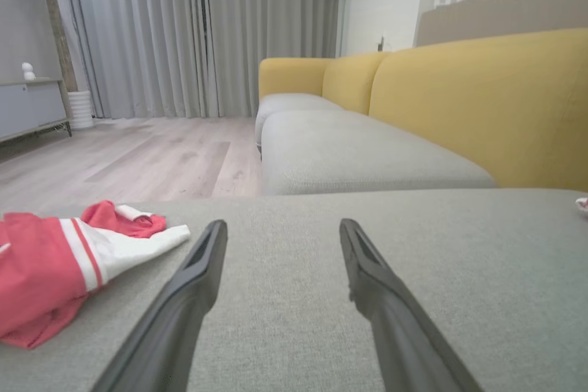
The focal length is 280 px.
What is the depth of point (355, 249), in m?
0.09
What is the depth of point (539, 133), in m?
0.64
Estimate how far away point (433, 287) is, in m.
0.25
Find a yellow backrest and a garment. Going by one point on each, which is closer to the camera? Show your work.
Yellow backrest: pixel (532, 101), depth ≈ 64.4 cm
Garment: pixel (2, 286), depth ≈ 19.0 cm
Comparison: 19.0 < 64.4
Closer to the camera: garment
